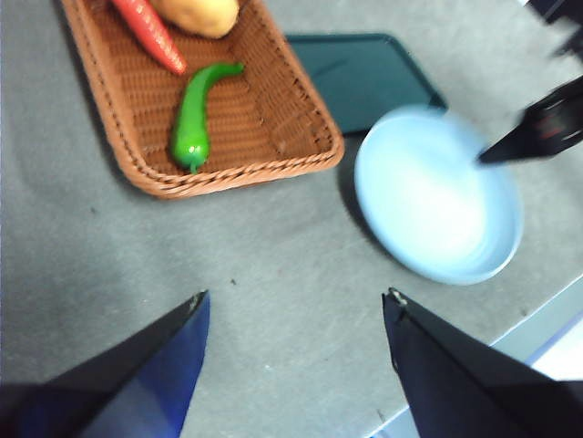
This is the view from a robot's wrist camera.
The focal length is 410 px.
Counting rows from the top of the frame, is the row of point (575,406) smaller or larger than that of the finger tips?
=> Larger
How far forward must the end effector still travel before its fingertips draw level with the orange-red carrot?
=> 0.305 meters
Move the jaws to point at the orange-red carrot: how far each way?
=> Left: 0.137 meters / up: 0.097 meters
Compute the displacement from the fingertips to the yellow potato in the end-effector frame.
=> Left: 0.101 meters / up: 0.118 meters / forward: 0.344 meters
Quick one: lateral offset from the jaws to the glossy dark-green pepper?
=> Left: 0.087 meters
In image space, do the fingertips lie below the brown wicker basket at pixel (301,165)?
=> Yes
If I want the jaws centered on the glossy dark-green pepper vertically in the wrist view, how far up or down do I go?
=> Up: 0.023 meters
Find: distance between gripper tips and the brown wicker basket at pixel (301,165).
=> 0.224 meters
